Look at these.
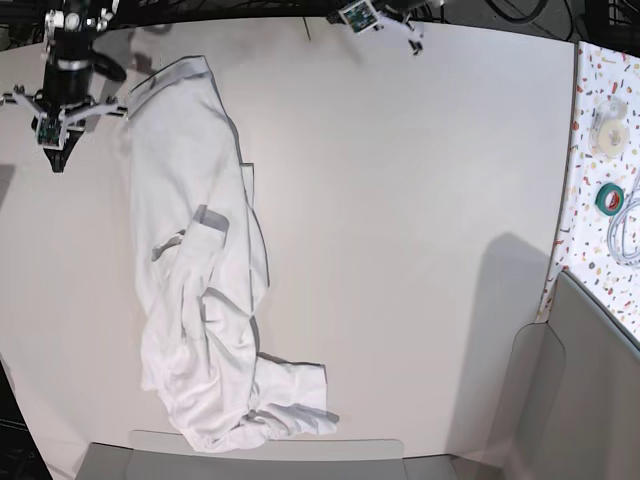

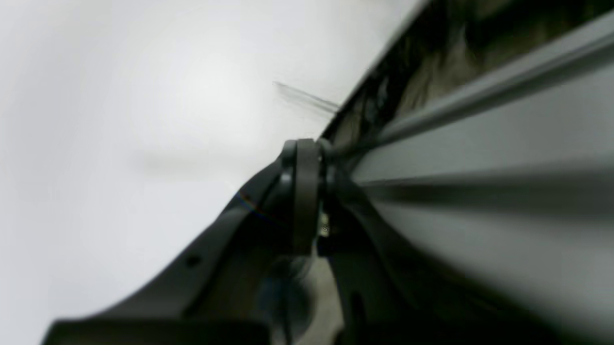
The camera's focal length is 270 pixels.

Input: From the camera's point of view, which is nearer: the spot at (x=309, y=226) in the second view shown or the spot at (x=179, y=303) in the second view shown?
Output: the spot at (x=179, y=303) in the second view shown
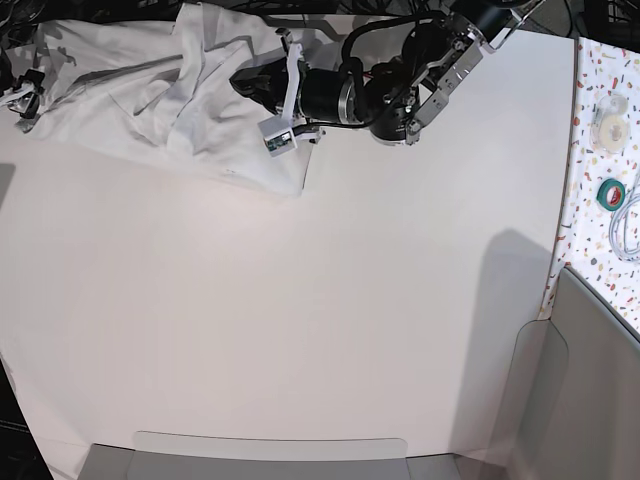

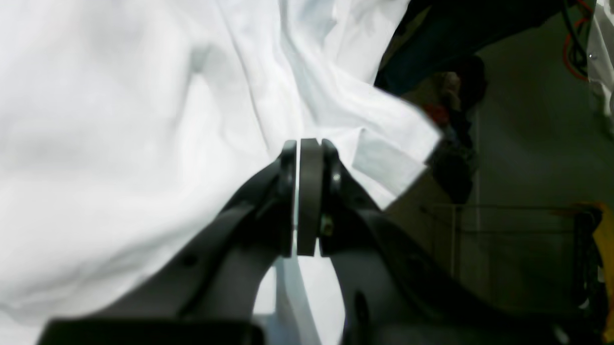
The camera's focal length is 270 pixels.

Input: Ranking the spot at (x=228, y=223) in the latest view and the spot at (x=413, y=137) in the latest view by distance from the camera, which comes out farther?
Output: the spot at (x=413, y=137) in the latest view
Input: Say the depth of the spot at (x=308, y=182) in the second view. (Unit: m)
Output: roughly 0.094 m
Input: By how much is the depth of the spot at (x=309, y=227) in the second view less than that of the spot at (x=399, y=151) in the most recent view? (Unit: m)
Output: 0.077 m
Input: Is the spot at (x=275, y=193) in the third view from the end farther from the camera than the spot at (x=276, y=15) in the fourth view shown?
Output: nope
